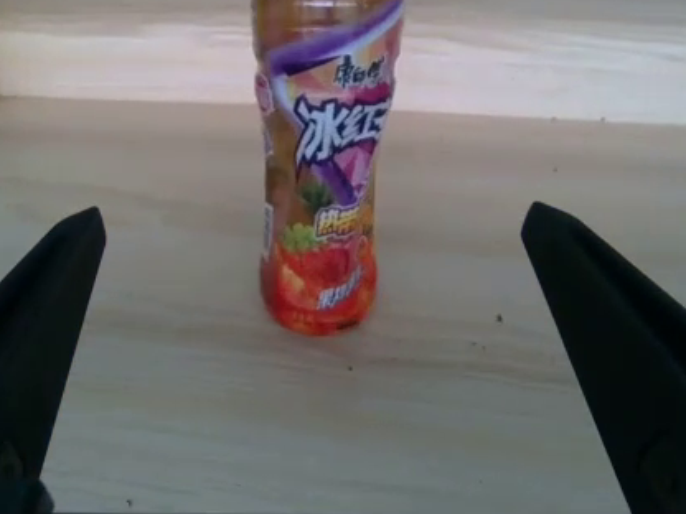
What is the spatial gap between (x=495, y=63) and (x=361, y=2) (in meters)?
0.408

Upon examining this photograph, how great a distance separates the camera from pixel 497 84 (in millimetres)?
584

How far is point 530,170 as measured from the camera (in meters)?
0.492

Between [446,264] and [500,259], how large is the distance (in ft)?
0.121

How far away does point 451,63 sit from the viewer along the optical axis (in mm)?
575

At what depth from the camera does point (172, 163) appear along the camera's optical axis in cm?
47.7

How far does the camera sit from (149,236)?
37.6 cm

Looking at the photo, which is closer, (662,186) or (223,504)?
(223,504)

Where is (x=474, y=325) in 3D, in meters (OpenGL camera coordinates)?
(0.073, -0.039, -0.316)

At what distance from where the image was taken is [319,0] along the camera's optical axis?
0.205 m

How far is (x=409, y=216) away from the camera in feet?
1.363

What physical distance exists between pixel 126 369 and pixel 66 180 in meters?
0.250

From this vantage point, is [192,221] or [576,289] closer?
[576,289]

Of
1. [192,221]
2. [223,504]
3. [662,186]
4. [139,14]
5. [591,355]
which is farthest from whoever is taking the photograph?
[139,14]

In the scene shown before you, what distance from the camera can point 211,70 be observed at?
1.967ft

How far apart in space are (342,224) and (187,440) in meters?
0.123

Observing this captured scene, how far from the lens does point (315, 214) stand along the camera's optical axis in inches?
10.15

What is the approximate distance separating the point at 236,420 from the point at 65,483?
0.077m

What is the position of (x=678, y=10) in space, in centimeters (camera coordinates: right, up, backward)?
(30.8, 22.9, -53.4)

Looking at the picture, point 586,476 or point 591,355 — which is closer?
point 591,355

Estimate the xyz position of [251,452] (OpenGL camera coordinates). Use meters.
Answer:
(-0.040, -0.087, -0.238)

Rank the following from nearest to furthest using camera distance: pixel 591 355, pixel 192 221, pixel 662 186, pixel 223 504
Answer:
pixel 591 355, pixel 223 504, pixel 192 221, pixel 662 186

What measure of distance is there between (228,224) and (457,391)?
0.203 metres
